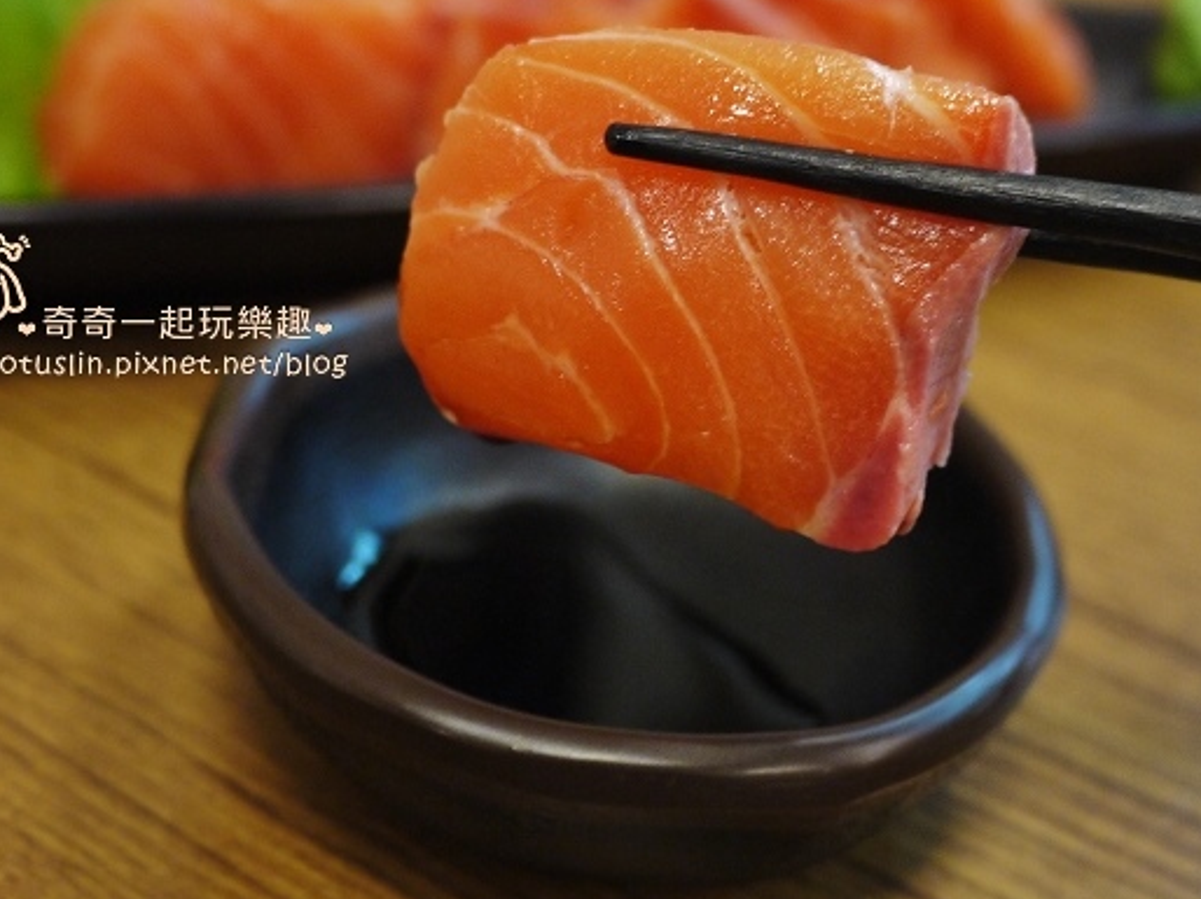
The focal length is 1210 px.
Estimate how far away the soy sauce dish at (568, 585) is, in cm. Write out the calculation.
Edge pixels: (183, 482), (1050, 650)
Real size: about 10.9 cm
Apparent size = sqrt((1050 - 183)^2 + (650 - 482)^2) = 883 px
Distance = focal length * real size / apparent size = 1210 * 10.9 / 883 = 14.9 cm
